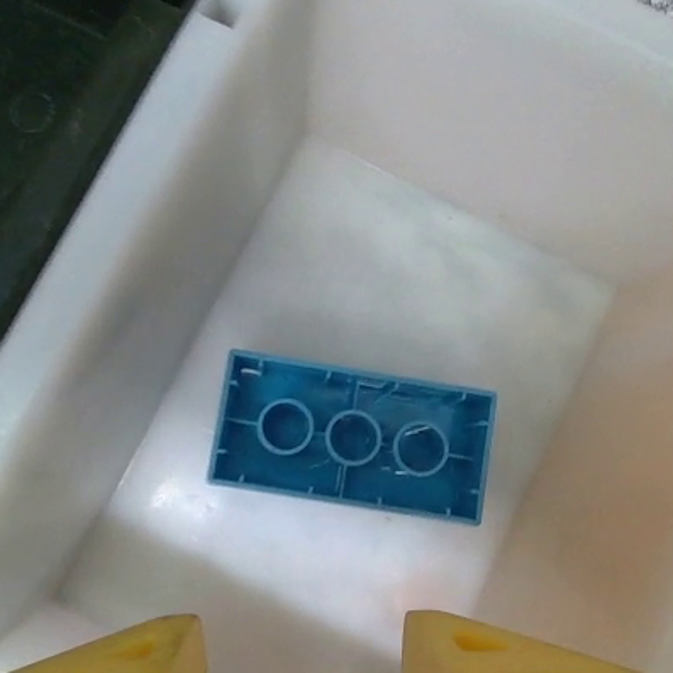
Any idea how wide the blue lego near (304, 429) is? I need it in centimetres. 2.7 centimetres.
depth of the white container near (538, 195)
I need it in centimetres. 15.5 centimetres.
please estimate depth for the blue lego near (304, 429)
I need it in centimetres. 14.0 centimetres.
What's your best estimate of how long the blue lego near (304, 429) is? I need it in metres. 0.057 metres.
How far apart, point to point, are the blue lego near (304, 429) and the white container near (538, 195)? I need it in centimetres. 7.9 centimetres.
